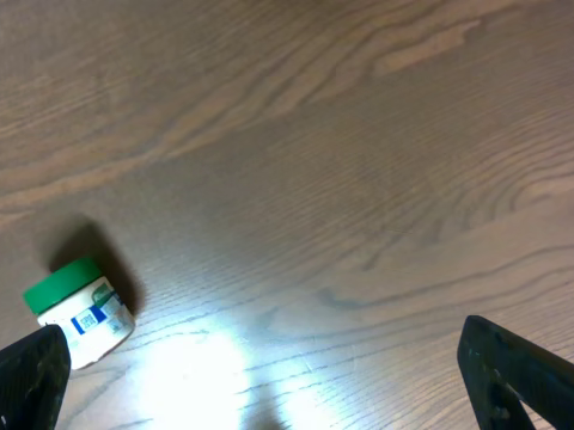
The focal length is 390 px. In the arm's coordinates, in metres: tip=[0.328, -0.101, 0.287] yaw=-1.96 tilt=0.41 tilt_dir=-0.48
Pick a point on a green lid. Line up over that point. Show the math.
Green lid: pixel (66, 281)
Going straight down, the gripper lands at: (246, 241)
Offset right in the image ≈ -0.154 m
Offset up in the image ≈ -0.028 m
Image right, in the arm's axes = (cos(yaw), sin(yaw)) = (cos(-1.96), sin(-1.96)) = (-0.379, -0.925)
Image up, in the arm's axes = (-sin(yaw), cos(yaw)) = (0.925, -0.379)
Move = offset right × image right + offset up × image up = -0.154 × (-0.379, -0.925) + (-0.028) × (0.925, -0.379) = (0.032, 0.153) m
Goal = tip + move = (0.328, -0.101) + (0.032, 0.153) = (0.360, 0.052) m
Length of the move = √(0.032² + 0.153²) = 0.156 m
Lined up before moving (within 0.02 m)? 0.156 ≥ 0.02, so no
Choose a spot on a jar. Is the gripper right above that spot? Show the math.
Jar: pixel (74, 302)
Going straight down, the gripper lands at: (246, 241)
Offset right in the image ≈ -0.143 m
Offset up in the image ≈ -0.045 m
Image right, in the arm's axes = (cos(yaw), sin(yaw)) = (cos(-1.96), sin(-1.96)) = (-0.379, -0.925)
Image up, in the arm's axes = (-sin(yaw), cos(yaw)) = (0.925, -0.379)
Move = offset right × image right + offset up × image up = -0.143 × (-0.379, -0.925) + (-0.045) × (0.925, -0.379) = (0.013, 0.149) m
Goal = tip + move = (0.328, -0.101) + (0.013, 0.149) = (0.341, 0.048) m
Length of the move = √(0.013² + 0.149²) = 0.150 m
Lined up (within 0.02 m)? 0.150 ≥ 0.02, so no
